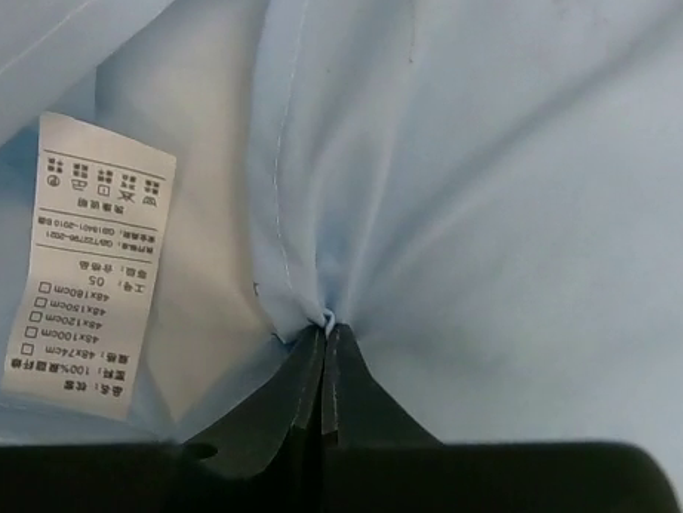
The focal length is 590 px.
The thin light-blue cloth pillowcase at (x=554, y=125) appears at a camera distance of 135 mm.
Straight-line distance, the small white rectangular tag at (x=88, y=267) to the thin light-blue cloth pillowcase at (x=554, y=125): 110 mm.
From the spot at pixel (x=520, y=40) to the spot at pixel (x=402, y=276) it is 60 mm.
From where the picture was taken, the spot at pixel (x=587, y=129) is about 135 mm away.
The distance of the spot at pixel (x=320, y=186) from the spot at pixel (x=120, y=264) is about 47 mm.
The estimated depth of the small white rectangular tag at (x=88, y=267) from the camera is 128 mm.
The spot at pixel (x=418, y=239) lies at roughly 137 mm from the camera.
